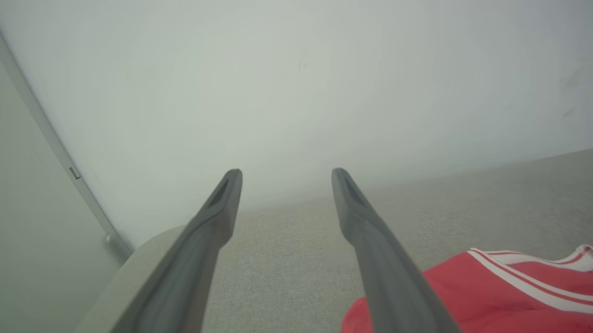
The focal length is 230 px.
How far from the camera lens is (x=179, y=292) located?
0.06 meters

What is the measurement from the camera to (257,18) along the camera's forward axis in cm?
50.2

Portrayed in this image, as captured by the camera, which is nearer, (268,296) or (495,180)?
(268,296)

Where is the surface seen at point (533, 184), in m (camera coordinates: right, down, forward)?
(0.433, 0.046, 0.390)

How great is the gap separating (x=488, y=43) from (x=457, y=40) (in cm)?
8.4

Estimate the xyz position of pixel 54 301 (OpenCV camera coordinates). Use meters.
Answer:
(-0.572, 0.340, 0.495)

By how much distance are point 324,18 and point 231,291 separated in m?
0.56

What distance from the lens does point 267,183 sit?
65.9 cm

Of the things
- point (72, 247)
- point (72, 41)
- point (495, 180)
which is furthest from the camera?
point (72, 247)

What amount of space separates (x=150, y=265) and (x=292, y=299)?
0.893 ft

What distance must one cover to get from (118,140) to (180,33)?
32.9 cm

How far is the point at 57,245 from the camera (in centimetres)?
53.1

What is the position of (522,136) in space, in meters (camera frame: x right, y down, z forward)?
(0.671, -0.067, 0.636)

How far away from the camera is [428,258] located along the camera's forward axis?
0.939 ft

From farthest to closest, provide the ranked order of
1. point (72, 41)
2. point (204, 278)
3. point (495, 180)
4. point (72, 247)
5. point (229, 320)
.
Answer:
point (72, 247)
point (72, 41)
point (495, 180)
point (229, 320)
point (204, 278)

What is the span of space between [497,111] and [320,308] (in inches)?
27.74

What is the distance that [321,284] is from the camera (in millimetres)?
281

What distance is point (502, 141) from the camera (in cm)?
63.8

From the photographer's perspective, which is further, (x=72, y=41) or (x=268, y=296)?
(x=72, y=41)

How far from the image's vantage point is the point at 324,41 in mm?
525

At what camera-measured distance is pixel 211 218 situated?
7.7 centimetres

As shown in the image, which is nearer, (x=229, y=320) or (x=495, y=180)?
(x=229, y=320)
